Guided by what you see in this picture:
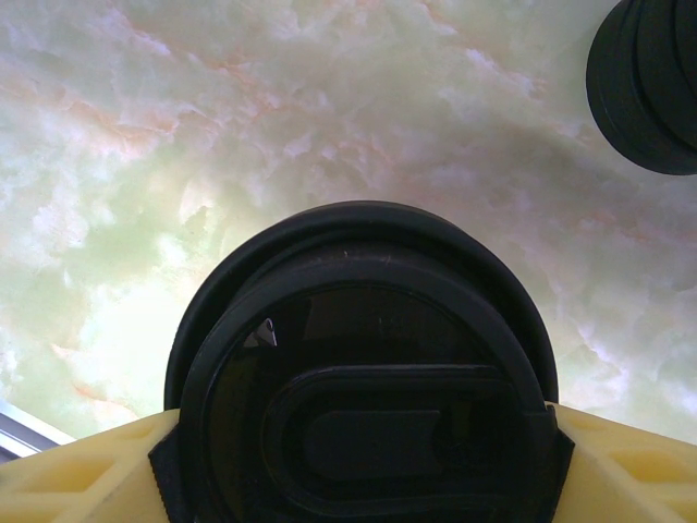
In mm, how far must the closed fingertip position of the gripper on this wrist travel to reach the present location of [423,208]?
128

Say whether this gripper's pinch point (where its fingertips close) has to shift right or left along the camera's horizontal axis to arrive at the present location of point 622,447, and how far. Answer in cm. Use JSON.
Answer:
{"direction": "right", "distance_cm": 4.3}

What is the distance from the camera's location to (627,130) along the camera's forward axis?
179 mm

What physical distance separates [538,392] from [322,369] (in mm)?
40

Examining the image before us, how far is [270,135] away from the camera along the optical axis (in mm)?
200

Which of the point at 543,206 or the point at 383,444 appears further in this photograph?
the point at 543,206

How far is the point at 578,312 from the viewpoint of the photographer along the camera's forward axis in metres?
0.202

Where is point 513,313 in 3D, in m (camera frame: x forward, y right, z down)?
(0.092, 0.035, 0.011)

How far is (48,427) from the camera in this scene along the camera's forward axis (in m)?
0.213

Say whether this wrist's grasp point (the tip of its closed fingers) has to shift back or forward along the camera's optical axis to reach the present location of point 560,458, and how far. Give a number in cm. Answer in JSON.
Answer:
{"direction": "back", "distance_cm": 1.9}

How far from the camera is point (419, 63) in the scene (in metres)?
0.196

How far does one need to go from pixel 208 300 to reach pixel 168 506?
1.55 inches

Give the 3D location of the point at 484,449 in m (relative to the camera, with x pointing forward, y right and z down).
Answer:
(0.077, 0.024, 0.034)

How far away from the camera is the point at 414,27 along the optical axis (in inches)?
7.66

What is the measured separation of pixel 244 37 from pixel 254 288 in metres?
0.165

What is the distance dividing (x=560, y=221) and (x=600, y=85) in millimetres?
61

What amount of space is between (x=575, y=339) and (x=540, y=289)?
0.098 ft

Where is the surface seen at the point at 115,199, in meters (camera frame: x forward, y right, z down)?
(0.204, -0.114, -0.030)

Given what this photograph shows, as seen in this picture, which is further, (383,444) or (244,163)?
(244,163)

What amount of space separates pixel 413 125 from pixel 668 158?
109 mm

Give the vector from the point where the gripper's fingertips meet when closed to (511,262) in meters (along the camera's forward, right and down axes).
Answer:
(0.108, 0.074, -0.037)

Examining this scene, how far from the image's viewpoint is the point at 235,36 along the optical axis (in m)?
0.197

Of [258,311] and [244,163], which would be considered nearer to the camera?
[258,311]

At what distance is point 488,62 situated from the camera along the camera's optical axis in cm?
19.5

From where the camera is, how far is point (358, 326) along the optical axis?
7.8 cm
